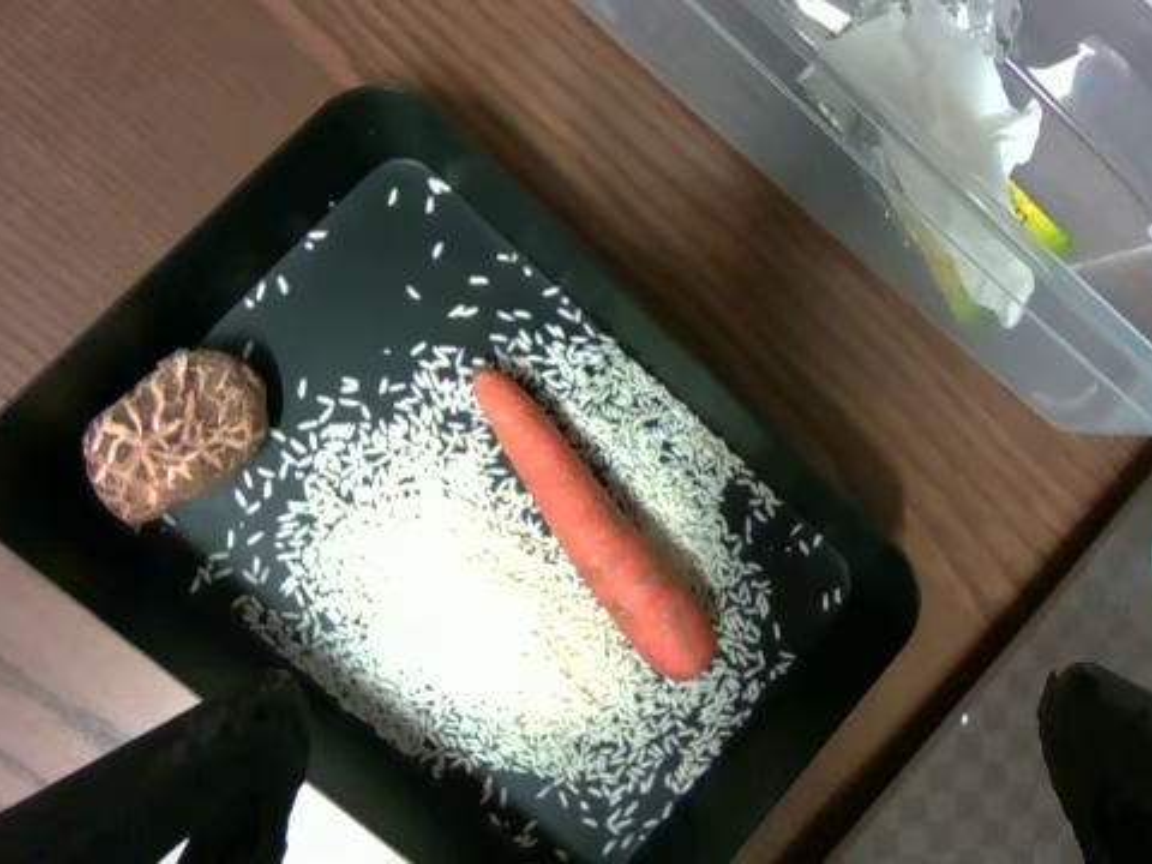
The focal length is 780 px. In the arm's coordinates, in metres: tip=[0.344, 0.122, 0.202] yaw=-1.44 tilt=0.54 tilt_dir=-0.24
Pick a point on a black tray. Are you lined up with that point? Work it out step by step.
Black tray: pixel (121, 567)
Spot straight below the gripper: (561, 546)
Offset right in the picture ≈ -0.148 m
Offset up in the picture ≈ -0.008 m
Picture right, in the arm's axes = (cos(yaw), sin(yaw)) = (cos(-1.44), sin(-1.44)) = (0.130, -0.991)
Picture up, in the arm's axes = (-sin(yaw), cos(yaw)) = (0.991, 0.130)
Move = offset right × picture right + offset up × picture up = -0.148 × (0.130, -0.991) + (-0.008) × (0.991, 0.130) = (-0.027, 0.146) m
Goal = tip + move = (0.344, 0.122) + (-0.027, 0.146) = (0.317, 0.268) m
Distance to move = √((-0.027)² + 0.146²) = 0.148 m
Lined up (within 0.02 m)? 0.148 ≥ 0.02, so no
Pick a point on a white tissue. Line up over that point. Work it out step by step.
White tissue: pixel (920, 70)
Spot straight below the gripper: (561, 546)
Offset right in the picture ≈ 0.125 m
Offset up in the picture ≈ 0.177 m
Picture right, in the arm's axes = (cos(yaw), sin(yaw)) = (cos(-1.44), sin(-1.44)) = (0.130, -0.991)
Picture up, in the arm's axes = (-sin(yaw), cos(yaw)) = (0.991, 0.130)
Move = offset right × picture right + offset up × picture up = 0.125 × (0.130, -0.991) + 0.177 × (0.991, 0.130) = (0.192, -0.101) m
Goal = tip + move = (0.344, 0.122) + (0.192, -0.101) = (0.536, 0.021) m
Distance to move = √(0.192² + (-0.101)²) = 0.217 m
Lined up before the move (within 0.02 m)? 0.217 ≥ 0.02, so no
